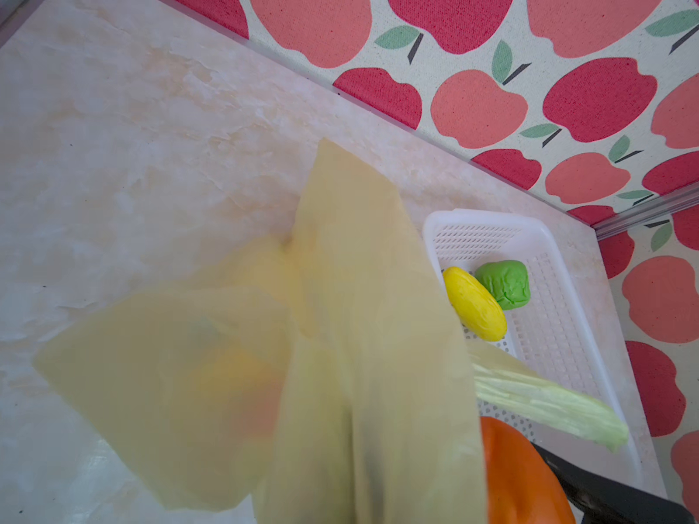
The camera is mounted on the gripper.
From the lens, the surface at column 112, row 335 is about 26.3 cm away.
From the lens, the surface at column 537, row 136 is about 59.0 cm away.
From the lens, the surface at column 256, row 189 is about 38.0 cm away.
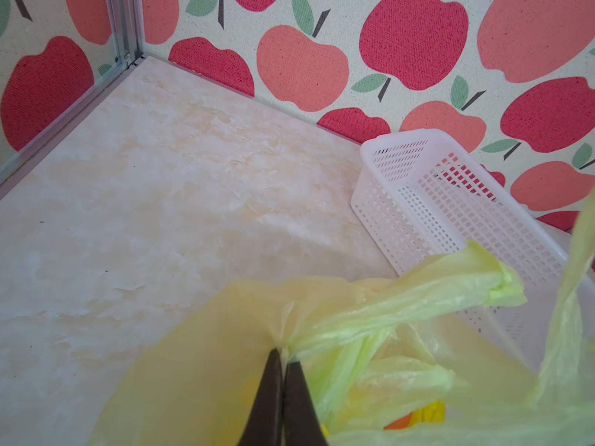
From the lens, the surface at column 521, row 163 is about 62.1 cm away.
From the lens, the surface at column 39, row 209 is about 25.8 cm away.
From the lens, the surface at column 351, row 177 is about 49.4 cm away.
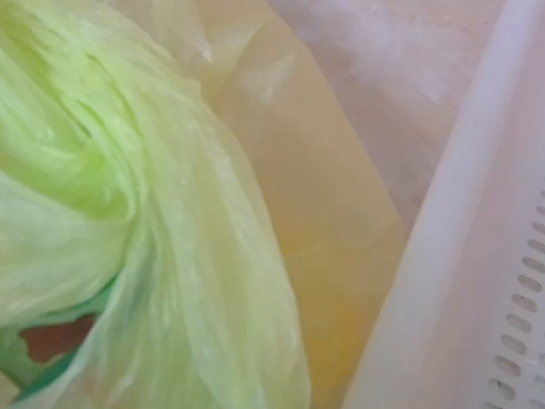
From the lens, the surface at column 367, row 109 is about 31.5 cm away.
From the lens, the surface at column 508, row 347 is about 24.8 cm away.
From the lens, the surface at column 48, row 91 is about 10.7 cm away.
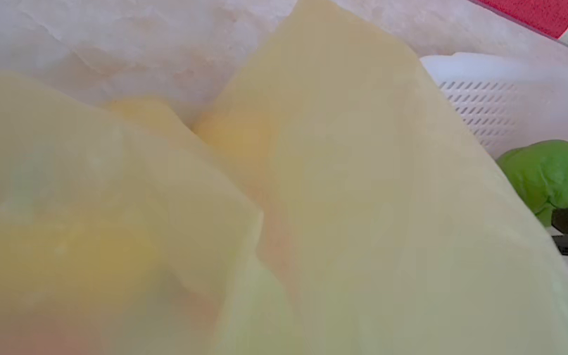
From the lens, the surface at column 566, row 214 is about 39.9 cm away.
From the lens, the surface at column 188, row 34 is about 38.6 cm away.
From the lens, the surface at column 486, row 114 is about 43.1 cm away.
